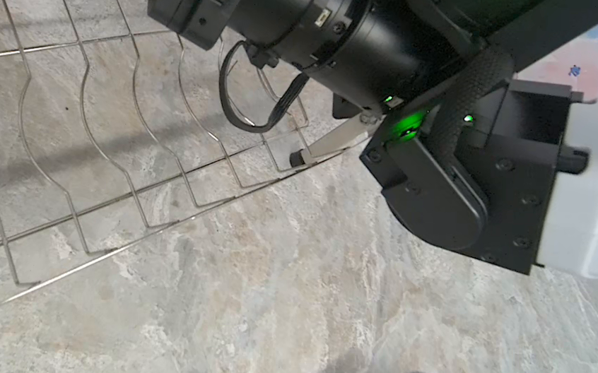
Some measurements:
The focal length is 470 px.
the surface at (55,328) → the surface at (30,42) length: 16.4cm
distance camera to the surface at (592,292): 63.0cm
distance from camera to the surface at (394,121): 24.0cm
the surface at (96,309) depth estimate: 25.3cm
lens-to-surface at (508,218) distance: 23.7cm
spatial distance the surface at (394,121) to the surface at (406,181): 2.7cm
